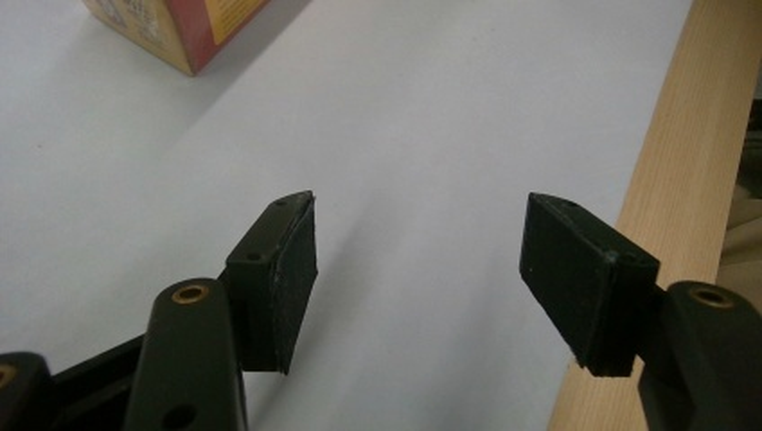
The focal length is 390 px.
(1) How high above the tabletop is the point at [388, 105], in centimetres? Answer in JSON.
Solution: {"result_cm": 0.0}
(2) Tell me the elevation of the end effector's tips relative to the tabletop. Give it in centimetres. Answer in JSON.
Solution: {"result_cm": 4.7}
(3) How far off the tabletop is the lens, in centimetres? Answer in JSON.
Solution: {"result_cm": 15.1}
